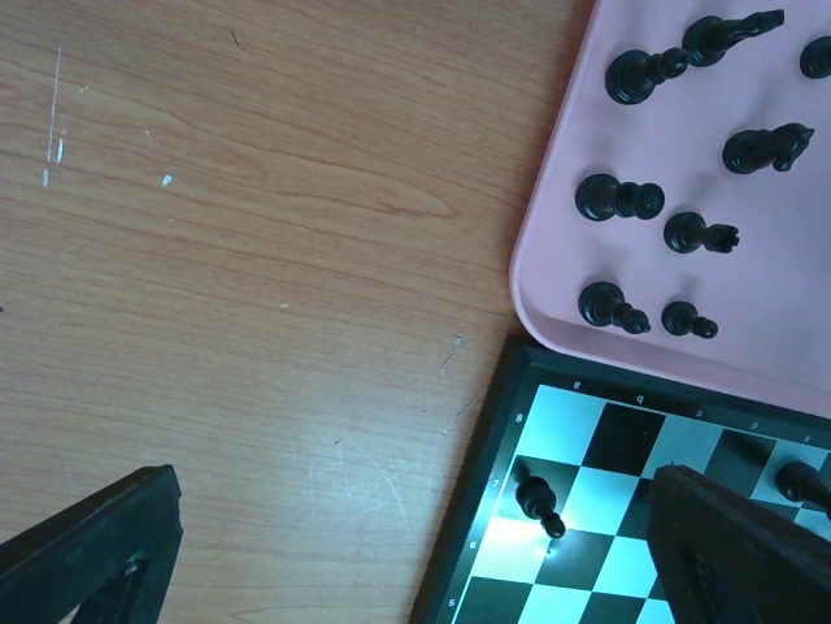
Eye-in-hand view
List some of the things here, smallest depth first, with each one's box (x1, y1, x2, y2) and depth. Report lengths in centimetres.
- black chess piece: [605, 48, 688, 105], 18.9 cm
- black chess piece: [682, 9, 784, 68], 18.9 cm
- black chess piece: [575, 174, 665, 221], 19.8 cm
- black chess piece: [723, 124, 814, 174], 20.4 cm
- black chess piece: [664, 212, 740, 254], 20.9 cm
- black chess piece: [578, 282, 651, 334], 21.2 cm
- black chess piece: [517, 476, 566, 538], 21.9 cm
- chessboard: [412, 341, 831, 624], 22.2 cm
- black chess piece: [661, 302, 718, 339], 22.2 cm
- pink plastic tray: [510, 0, 831, 416], 23.6 cm
- black chess piece: [775, 462, 831, 520], 23.6 cm

